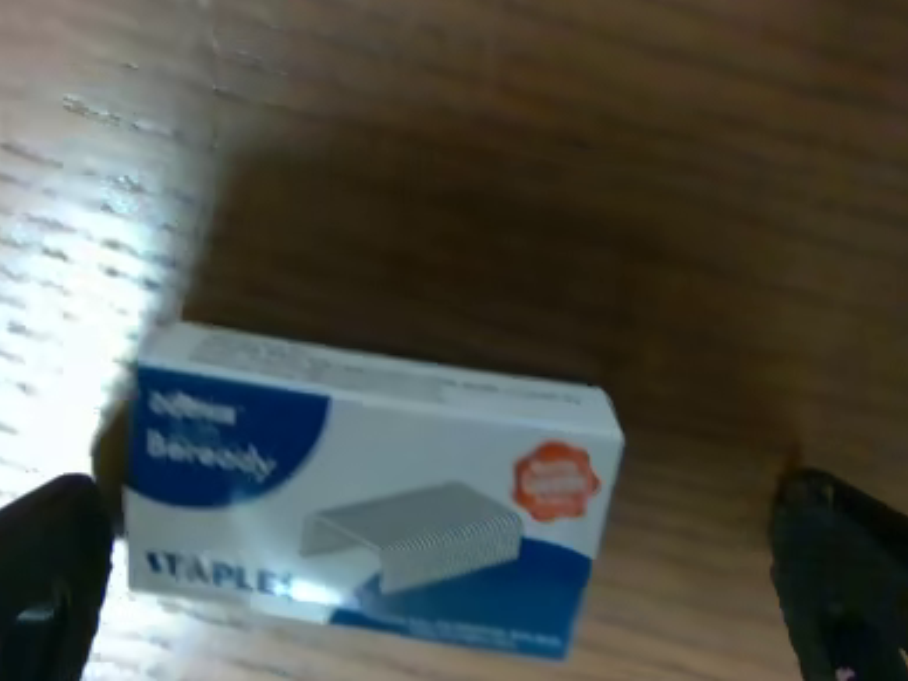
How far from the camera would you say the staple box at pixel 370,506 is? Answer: 0.079 m
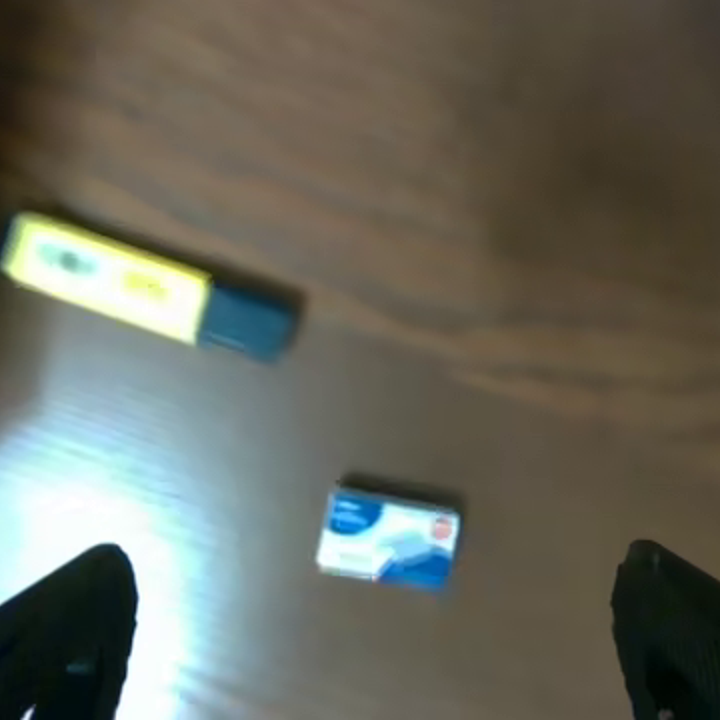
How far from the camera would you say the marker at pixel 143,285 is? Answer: 0.244 m
